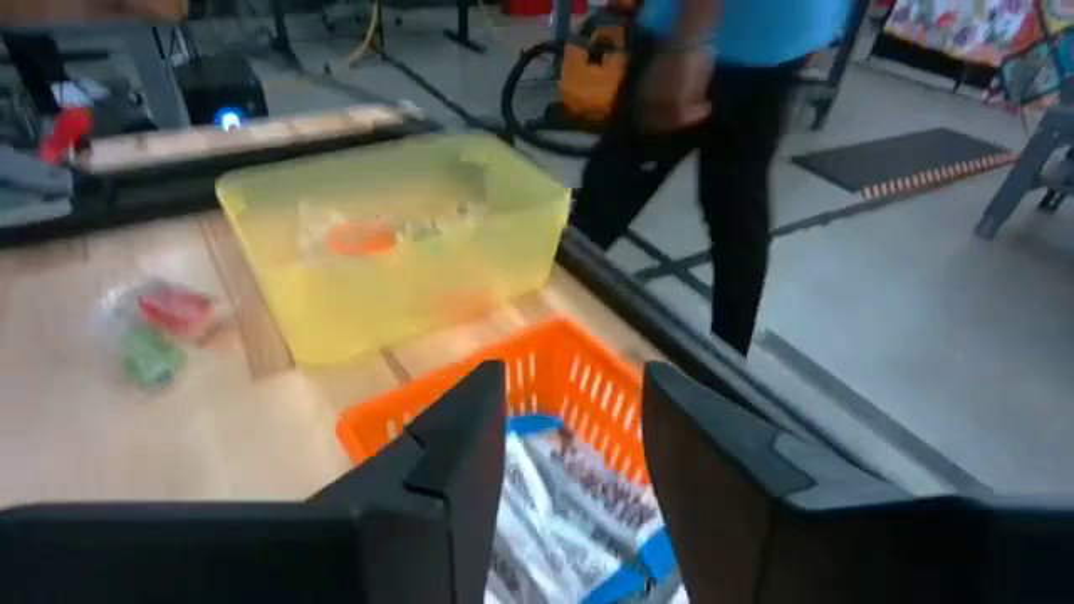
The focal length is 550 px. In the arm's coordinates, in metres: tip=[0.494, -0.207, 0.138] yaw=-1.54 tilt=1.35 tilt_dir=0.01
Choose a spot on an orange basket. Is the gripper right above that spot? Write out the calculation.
Orange basket: pixel (579, 395)
Going straight down, the gripper lands: below the picture
Error right in the picture ≈ 0.015 m
Error up in the picture ≈ 0.108 m
Picture right, in the arm's axes = (cos(yaw), sin(yaw)) = (cos(-1.54), sin(-1.54)) = (0.031, -1.000)
Picture up, in the arm's axes = (-sin(yaw), cos(yaw)) = (1.000, 0.031)
Move = error right × picture right + error up × picture up = 0.015 × (0.031, -1.000) + 0.108 × (1.000, 0.031) = (0.108, -0.012) m
New position = tip + move = (0.494, -0.207) + (0.108, -0.012) = (0.602, -0.219) m
Length of the move = √(0.108² + (-0.012)²) = 0.109 m
Lined up (within 0.02 m)? 0.109 ≥ 0.02, so no
